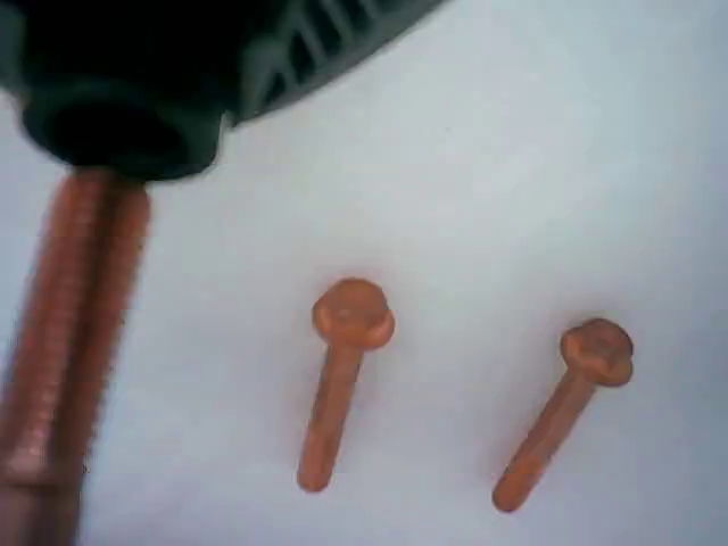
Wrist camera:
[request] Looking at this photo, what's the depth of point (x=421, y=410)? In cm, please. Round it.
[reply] 15 cm
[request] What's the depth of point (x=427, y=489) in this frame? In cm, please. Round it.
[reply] 16 cm
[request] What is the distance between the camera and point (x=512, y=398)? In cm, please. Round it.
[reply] 15 cm
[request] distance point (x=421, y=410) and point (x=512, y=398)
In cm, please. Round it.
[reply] 3 cm
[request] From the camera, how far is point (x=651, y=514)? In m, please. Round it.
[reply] 0.17 m
